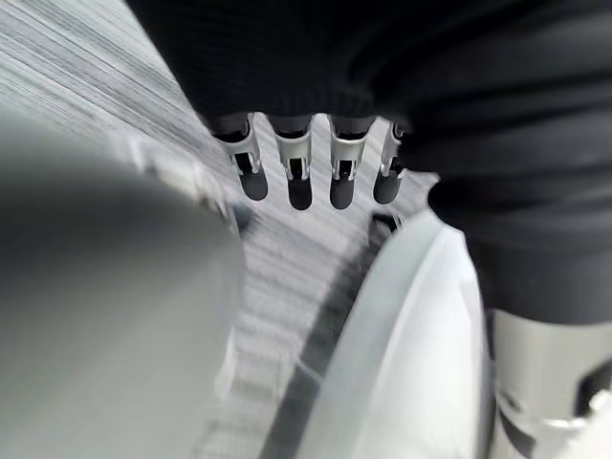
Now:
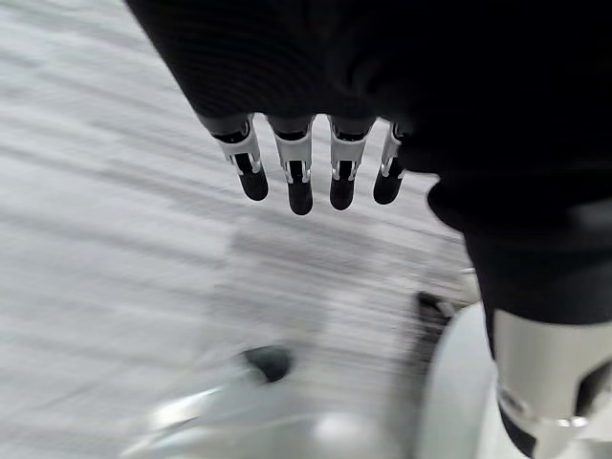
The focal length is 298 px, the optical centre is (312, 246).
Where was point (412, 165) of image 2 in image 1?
on the gripper
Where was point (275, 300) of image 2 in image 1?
hidden
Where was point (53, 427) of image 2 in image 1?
out of view
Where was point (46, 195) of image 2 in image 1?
out of view
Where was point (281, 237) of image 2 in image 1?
hidden
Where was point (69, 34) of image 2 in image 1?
out of view
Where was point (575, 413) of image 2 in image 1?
on the gripper
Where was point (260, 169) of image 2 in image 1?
on the gripper
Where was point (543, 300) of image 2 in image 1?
on the gripper
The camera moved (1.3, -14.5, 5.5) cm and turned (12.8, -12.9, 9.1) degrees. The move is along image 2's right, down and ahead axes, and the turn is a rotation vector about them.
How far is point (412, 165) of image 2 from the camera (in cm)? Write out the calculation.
In image 1: it moves with the camera, so can't triangulate
Depth: about 7.2 cm
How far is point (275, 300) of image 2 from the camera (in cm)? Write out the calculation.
In image 1: hidden, so can't triangulate
Depth: about 53.8 cm
